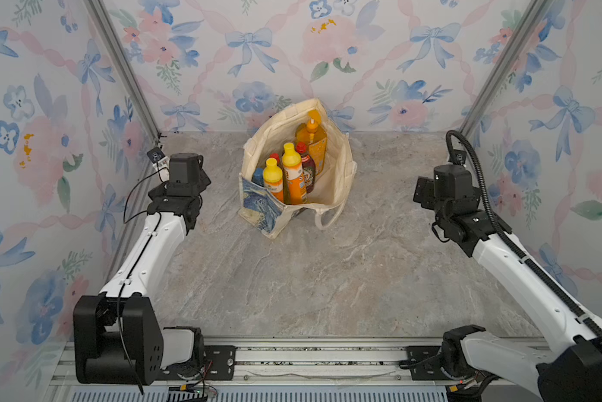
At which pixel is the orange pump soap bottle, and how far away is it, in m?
(314, 137), 1.000 m
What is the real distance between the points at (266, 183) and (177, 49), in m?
0.518
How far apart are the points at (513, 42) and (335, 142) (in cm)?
60.6
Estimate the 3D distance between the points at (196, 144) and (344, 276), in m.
0.704
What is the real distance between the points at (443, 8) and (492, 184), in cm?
60.4
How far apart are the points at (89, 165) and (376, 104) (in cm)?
93.9
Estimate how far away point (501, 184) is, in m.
1.058
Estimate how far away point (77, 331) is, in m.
0.412
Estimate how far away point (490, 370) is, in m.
0.596
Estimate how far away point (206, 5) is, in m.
0.911
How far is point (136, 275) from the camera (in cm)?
46.1
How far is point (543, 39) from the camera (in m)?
0.889
